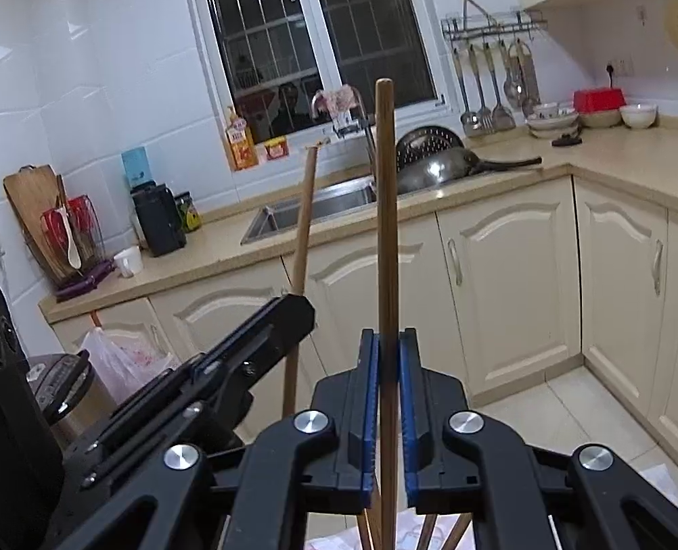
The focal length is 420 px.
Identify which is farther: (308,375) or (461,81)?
(461,81)

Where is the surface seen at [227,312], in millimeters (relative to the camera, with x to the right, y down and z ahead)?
(-320, 110, 1169)

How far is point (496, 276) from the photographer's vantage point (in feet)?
3.816

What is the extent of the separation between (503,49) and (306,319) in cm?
168.0

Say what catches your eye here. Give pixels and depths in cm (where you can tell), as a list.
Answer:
- beige counter [623, 152]: 98.9 cm
- darker wooden chopstick [385, 226]
- bag [116, 361]: 109.7 cm
- sink [320, 211]
- wok [440, 165]: 119.3 cm

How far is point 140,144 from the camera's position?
4.843ft

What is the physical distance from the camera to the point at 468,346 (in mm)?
1256

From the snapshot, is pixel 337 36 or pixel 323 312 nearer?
pixel 323 312

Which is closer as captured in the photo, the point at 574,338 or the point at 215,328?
the point at 215,328

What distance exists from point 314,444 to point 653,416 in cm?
127.4

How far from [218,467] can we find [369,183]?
1455 mm

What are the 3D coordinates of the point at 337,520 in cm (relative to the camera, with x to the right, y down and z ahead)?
(-2.4, 74.9, 111.5)

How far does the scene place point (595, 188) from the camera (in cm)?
95.1

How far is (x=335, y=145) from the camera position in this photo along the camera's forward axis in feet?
5.137

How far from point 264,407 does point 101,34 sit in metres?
1.561

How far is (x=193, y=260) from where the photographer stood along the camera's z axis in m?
1.189

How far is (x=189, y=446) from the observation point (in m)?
0.076

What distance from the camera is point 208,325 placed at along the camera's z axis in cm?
118.1
